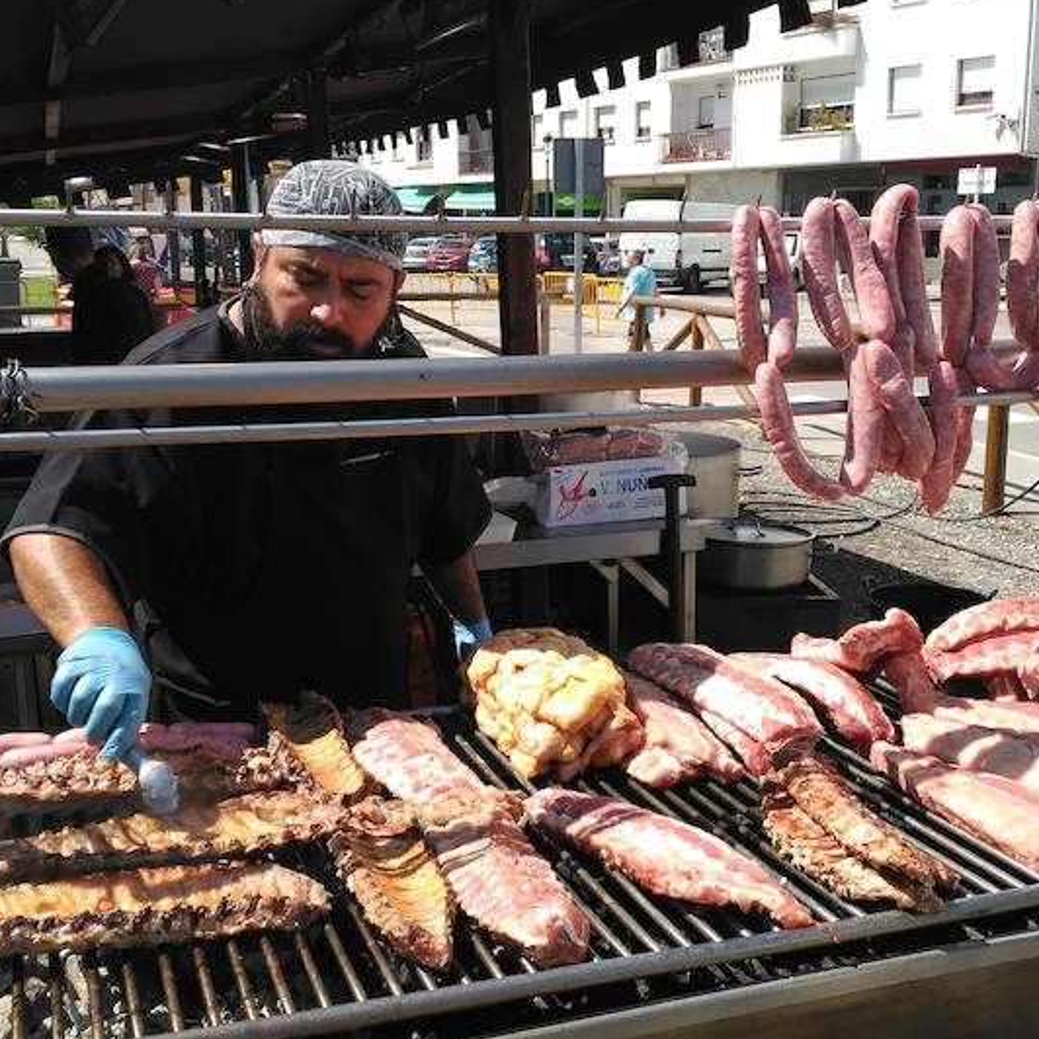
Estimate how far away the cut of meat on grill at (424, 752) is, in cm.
231.3
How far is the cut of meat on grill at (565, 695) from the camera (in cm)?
243.0
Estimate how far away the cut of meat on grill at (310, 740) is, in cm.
233.6
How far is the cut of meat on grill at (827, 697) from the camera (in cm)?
265.0
